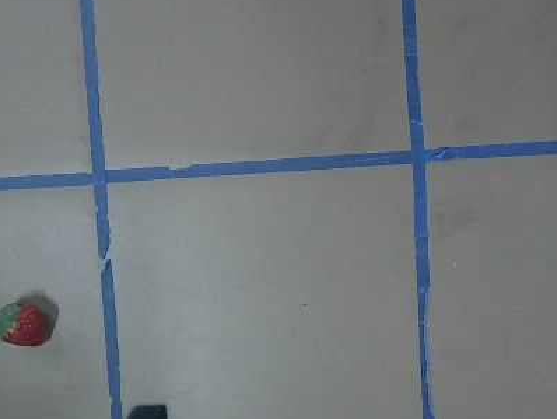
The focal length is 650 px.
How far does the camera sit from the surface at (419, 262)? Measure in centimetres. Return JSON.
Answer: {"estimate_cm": 49.1}
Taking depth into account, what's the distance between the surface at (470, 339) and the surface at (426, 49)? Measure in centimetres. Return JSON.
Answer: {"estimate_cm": 22.2}
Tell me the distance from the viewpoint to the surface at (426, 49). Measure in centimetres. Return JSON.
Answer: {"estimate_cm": 47.5}
